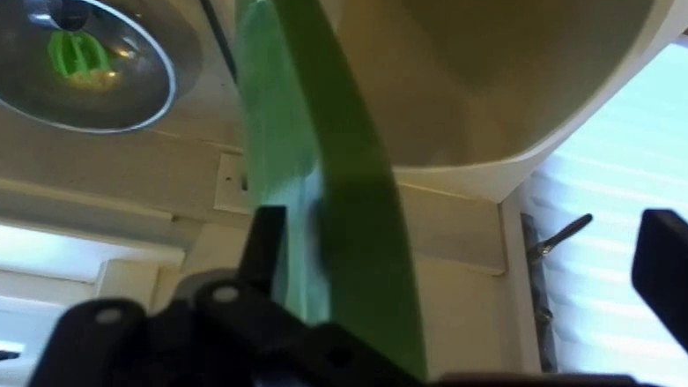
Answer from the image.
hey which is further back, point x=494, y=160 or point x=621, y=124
point x=621, y=124
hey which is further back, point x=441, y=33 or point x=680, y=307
point x=441, y=33
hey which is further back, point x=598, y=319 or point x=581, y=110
point x=598, y=319
